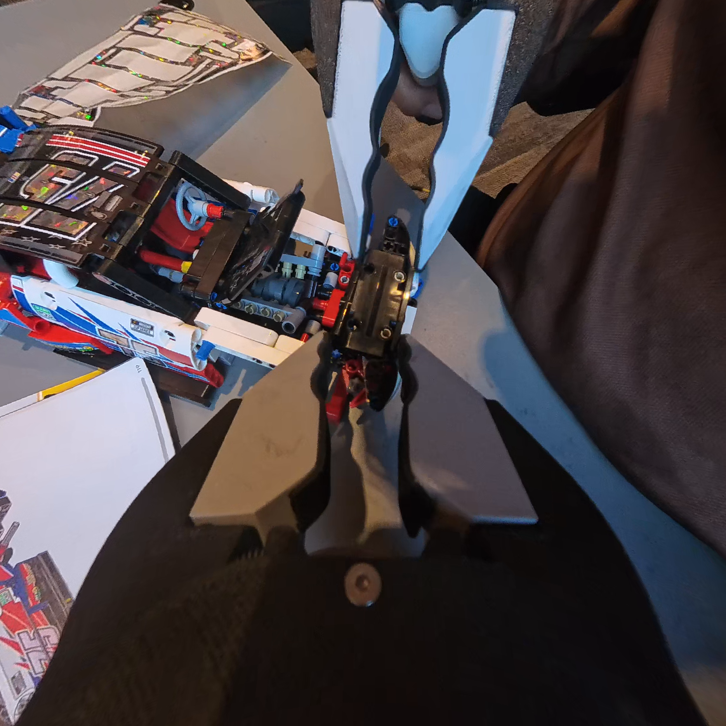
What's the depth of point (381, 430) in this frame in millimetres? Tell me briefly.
The range from the camera to point (381, 430) is 179 millimetres.
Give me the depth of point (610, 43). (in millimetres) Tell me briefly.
The z-distance from the camera to point (610, 43) is 223 millimetres.
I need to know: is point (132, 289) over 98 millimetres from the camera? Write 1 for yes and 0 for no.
1
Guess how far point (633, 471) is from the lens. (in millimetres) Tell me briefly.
The scene depth at point (633, 471) is 161 millimetres.
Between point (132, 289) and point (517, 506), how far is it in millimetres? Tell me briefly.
The 3D distance between point (517, 506) and point (132, 289) comes to 164 millimetres.
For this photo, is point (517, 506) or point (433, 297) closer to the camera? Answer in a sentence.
Comparing point (517, 506) with point (433, 297), the nearer to the camera is point (517, 506).
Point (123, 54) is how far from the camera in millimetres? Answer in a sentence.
The estimated depth of point (123, 54) from the camera is 262 millimetres.
